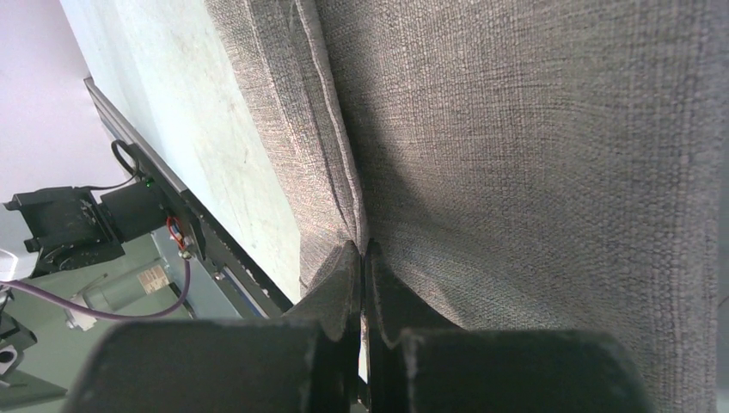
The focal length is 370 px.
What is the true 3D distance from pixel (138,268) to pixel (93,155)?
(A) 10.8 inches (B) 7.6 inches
(A)
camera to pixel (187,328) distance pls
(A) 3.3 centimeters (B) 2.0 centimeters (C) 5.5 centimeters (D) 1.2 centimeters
(A)
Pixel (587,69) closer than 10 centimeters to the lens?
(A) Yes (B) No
(A)
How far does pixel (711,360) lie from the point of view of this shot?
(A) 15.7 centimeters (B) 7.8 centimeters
(B)
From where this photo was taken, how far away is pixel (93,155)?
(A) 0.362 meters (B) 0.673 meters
(B)
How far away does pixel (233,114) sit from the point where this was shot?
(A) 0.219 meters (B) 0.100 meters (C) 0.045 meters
(A)
